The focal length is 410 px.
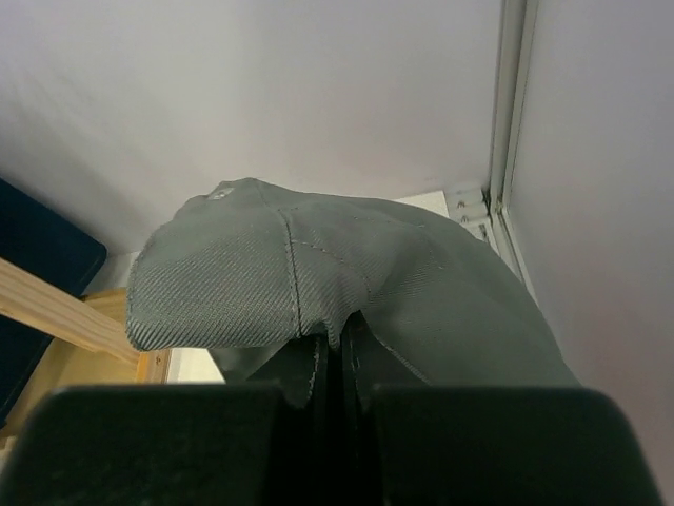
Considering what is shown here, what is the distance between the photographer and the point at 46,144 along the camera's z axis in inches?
22.02

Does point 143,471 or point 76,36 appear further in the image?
point 76,36

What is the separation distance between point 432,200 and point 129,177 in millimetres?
478

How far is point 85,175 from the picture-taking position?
612 mm

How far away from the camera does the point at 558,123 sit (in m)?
0.41

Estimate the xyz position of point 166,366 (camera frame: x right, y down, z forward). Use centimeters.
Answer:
(-27.1, 16.9, 63.7)

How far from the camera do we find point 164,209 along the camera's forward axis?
690 millimetres

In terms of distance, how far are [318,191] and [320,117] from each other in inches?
5.82

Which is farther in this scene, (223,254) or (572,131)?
(572,131)

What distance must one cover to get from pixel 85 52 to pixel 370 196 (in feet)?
1.41

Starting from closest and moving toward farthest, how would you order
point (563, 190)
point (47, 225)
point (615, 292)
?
point (615, 292)
point (563, 190)
point (47, 225)

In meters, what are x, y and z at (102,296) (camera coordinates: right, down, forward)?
(-0.406, 0.067, 0.696)

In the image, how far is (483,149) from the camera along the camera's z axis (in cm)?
61.9

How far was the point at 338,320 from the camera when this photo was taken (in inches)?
4.21

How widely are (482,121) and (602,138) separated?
26.5cm

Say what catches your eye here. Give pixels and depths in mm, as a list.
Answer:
- skirt (263,279): 103 mm

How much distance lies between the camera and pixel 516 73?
0.49m

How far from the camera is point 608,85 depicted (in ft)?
1.00
